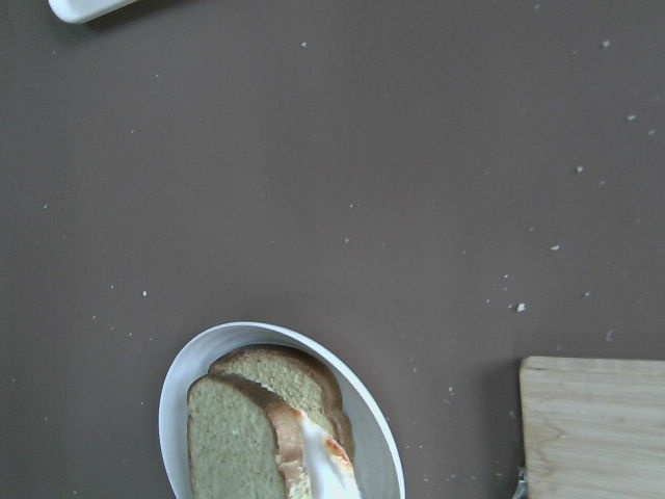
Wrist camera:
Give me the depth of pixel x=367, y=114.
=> 11.2 inches
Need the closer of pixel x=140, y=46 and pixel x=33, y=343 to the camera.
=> pixel x=140, y=46
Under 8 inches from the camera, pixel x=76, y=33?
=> no
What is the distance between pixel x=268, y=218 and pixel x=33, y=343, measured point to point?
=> 12.7 inches
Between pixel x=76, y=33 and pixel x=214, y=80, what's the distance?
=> 6.0 inches
